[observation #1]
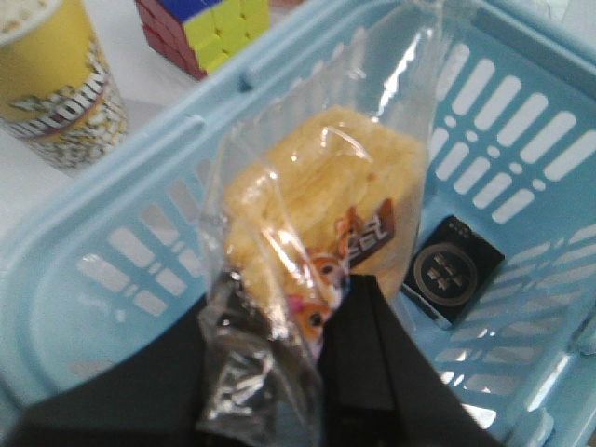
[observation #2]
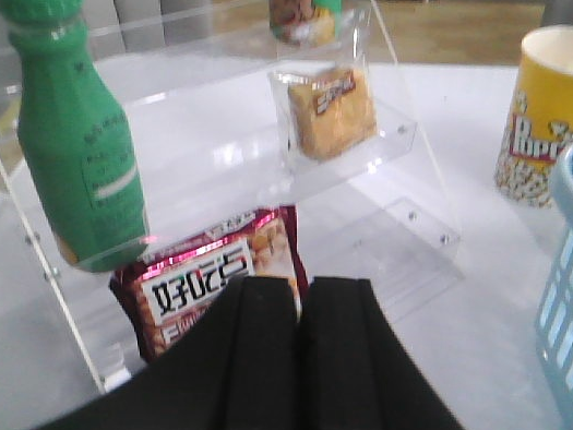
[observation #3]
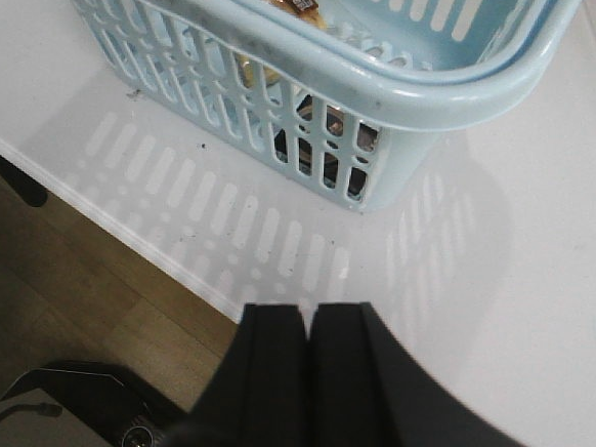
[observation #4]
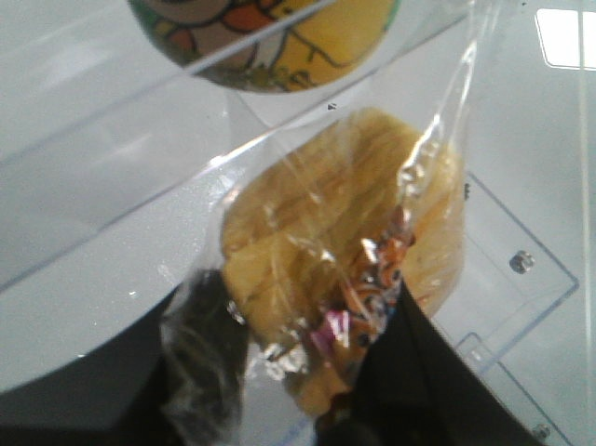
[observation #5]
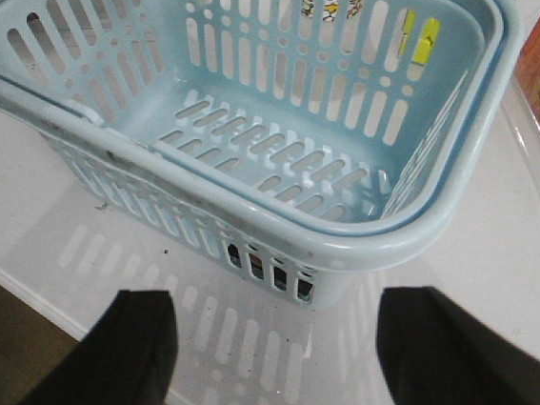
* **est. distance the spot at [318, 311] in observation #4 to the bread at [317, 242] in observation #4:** 17 mm.
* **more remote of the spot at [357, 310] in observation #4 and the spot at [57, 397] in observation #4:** The spot at [357, 310] in observation #4.
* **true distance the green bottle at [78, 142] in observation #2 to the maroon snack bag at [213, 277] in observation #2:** 129 mm.
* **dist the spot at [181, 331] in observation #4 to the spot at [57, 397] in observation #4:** 26 mm.
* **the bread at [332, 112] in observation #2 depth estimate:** 469 mm.
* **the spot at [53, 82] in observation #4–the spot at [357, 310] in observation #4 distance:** 333 mm.
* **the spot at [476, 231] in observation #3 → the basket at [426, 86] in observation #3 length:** 208 mm.
